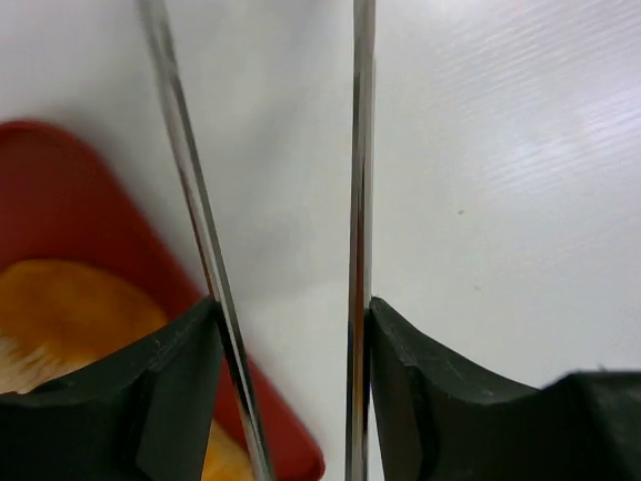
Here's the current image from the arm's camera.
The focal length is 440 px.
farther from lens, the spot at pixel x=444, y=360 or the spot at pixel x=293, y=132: The spot at pixel x=293, y=132
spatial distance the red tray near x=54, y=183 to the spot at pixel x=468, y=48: 20.6 centimeters
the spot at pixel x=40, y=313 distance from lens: 20.4 centimeters
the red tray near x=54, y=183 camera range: 21.7 centimeters
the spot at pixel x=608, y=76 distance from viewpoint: 19.0 centimeters
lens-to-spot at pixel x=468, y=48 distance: 18.6 centimeters
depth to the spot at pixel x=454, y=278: 24.5 centimeters
